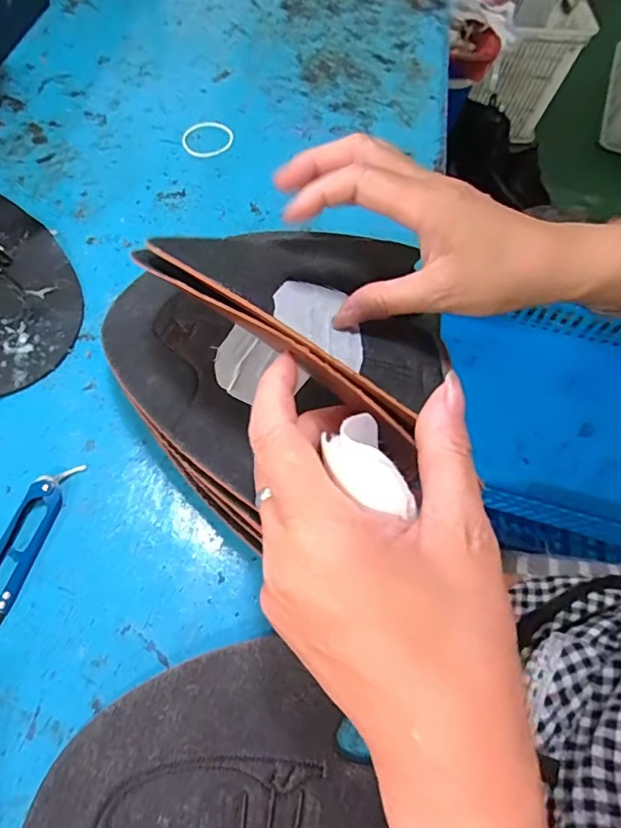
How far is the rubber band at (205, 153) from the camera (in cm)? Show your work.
Endpoints: (180, 140), (234, 140)
Actual span: about 4.3 cm
Span in the image = 234 - 180 = 54 px
Focal length: about 510 px
Distance from the camera = focal length * actual span / span in the image = 510 * 4.3 / 54 = 40.6 cm
